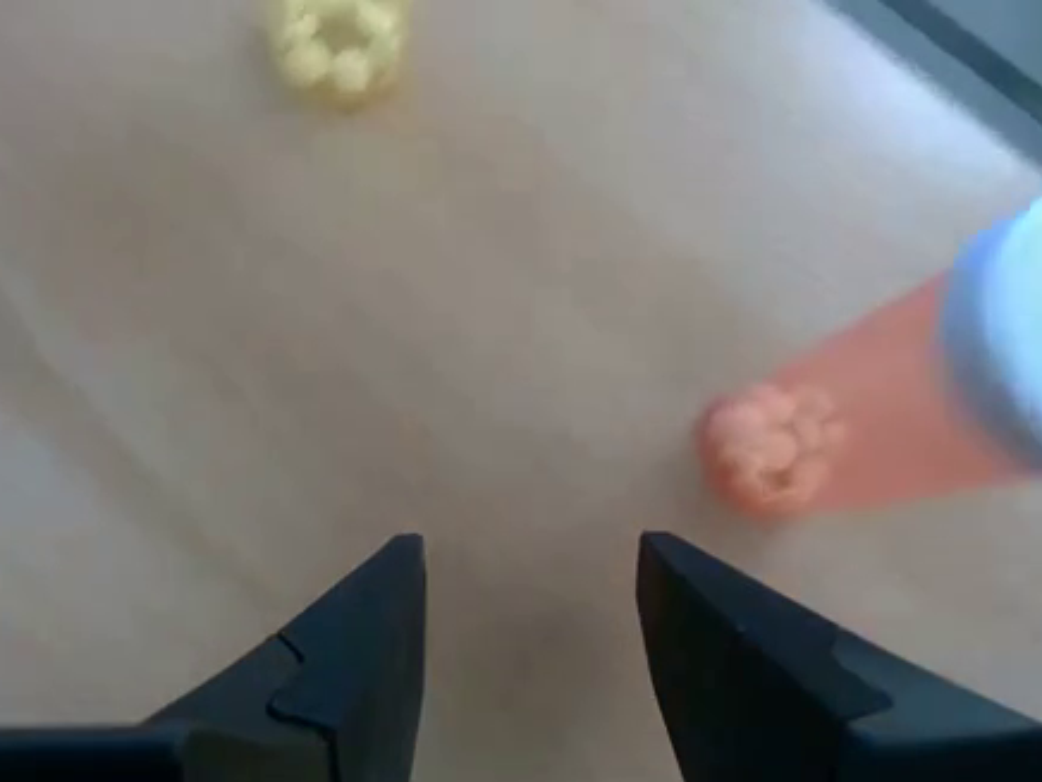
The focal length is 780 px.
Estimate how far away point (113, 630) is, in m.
0.106
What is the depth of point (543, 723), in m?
0.112
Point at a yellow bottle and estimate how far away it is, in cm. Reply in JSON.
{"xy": [338, 37], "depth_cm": 12.4}
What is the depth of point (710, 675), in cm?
8.2
